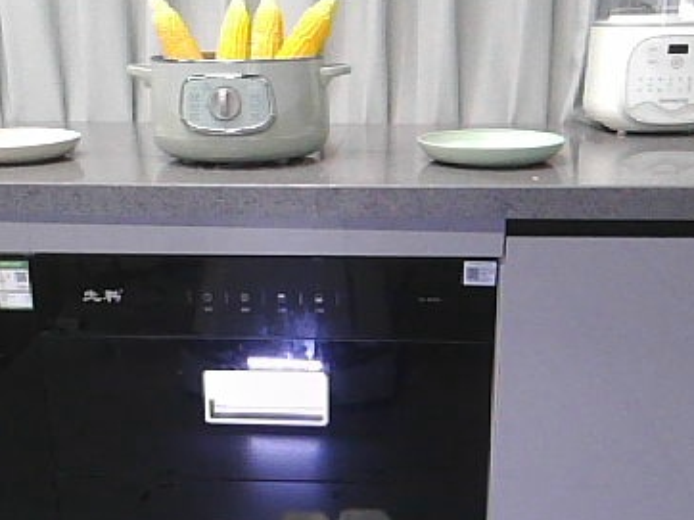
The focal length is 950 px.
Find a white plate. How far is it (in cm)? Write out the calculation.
Pixel: (457, 152)
Opposite edges: (422, 147), (560, 147)
Size in the image = 560 − 422 = 138 px
True size ≈ 17.6 cm
Distance = focal length × true size ÷ size in the image = 950 × 17.6 ÷ 138 = 121.2 cm
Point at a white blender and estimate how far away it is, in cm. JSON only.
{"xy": [656, 43], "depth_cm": 143.9}
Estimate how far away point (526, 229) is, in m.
1.13
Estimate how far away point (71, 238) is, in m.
1.17
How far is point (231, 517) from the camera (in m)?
1.30
